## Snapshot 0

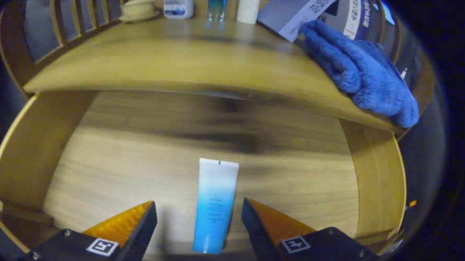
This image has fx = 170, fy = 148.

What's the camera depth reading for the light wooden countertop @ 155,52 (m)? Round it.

Approx. 0.15 meters

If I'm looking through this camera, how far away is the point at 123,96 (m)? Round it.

Approx. 0.25 meters

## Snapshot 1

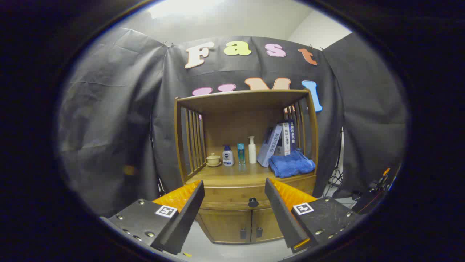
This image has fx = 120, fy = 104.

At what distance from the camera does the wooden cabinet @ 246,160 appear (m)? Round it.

Approx. 0.73 meters

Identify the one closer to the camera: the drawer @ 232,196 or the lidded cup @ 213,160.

The drawer

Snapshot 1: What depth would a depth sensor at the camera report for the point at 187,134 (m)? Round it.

Approx. 0.51 meters

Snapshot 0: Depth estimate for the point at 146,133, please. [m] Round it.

Approx. 0.22 meters

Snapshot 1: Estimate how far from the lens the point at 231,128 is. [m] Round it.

Approx. 0.75 meters

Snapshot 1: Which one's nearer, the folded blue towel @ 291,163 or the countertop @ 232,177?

The folded blue towel

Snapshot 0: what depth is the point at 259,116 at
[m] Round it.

Approx. 0.28 meters

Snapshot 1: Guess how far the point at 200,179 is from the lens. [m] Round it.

Approx. 0.45 meters

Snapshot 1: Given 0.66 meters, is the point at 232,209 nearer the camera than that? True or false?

True

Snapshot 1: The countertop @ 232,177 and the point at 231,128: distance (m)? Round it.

Approx. 0.37 meters

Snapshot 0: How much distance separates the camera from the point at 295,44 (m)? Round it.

Approx. 0.25 meters

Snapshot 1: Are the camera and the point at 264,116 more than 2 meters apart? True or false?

False

